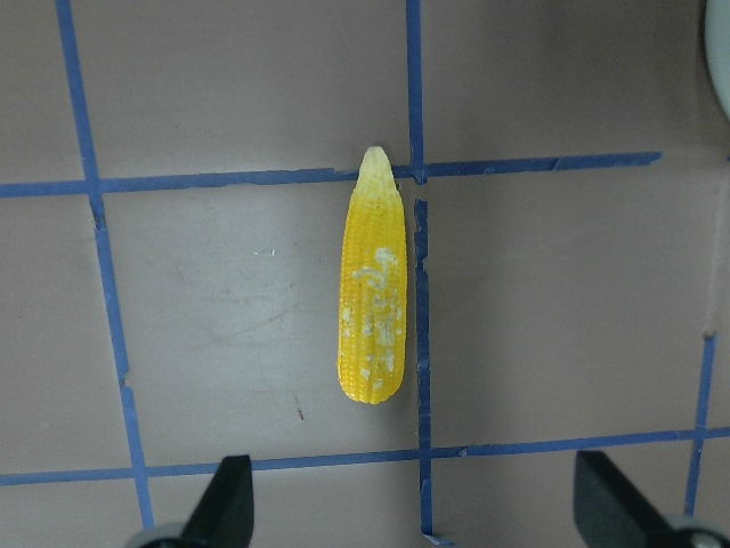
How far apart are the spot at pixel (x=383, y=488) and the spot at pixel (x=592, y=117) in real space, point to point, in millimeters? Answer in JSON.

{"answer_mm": 344}

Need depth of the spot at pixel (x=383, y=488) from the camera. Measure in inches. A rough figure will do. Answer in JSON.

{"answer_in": 18}

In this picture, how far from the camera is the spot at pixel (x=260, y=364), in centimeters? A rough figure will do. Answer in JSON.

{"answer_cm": 43}

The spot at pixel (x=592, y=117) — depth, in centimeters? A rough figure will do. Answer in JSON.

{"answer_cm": 39}

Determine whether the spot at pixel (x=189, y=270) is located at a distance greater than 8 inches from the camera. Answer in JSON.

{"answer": true}

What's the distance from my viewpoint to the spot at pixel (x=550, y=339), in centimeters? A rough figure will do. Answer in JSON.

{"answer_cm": 43}

